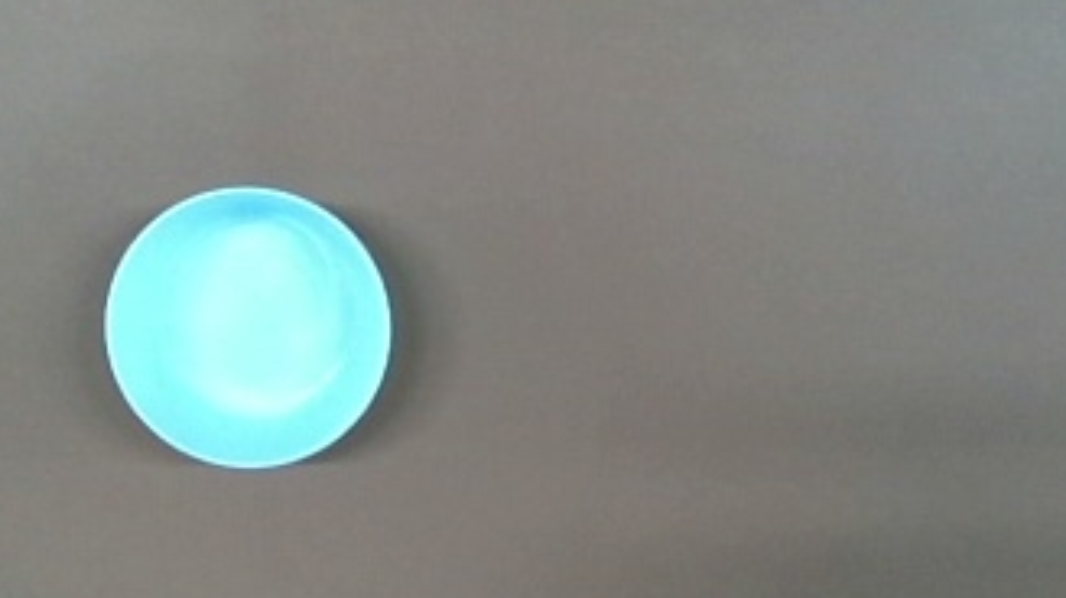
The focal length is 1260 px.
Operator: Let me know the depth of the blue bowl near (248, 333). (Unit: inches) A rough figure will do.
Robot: Roughly 22 in.
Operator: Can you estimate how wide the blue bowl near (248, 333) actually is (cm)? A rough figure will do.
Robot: About 12 cm.
